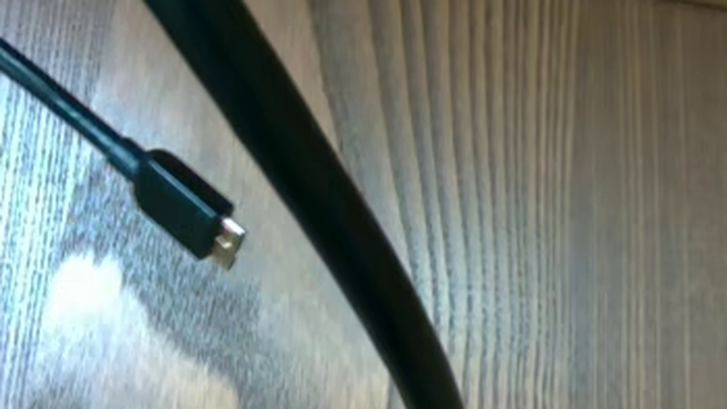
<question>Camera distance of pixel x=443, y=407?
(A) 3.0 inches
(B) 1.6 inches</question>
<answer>A</answer>
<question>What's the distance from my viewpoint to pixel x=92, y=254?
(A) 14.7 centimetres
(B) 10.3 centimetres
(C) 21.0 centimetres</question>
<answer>C</answer>
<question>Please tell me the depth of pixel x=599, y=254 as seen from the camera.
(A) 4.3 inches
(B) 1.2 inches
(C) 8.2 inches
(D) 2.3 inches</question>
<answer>C</answer>
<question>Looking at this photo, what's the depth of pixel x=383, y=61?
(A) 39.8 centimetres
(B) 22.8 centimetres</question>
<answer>B</answer>
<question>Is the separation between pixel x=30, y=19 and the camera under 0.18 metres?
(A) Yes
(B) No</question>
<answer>B</answer>
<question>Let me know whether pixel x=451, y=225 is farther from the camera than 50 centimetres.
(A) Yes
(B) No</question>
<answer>B</answer>
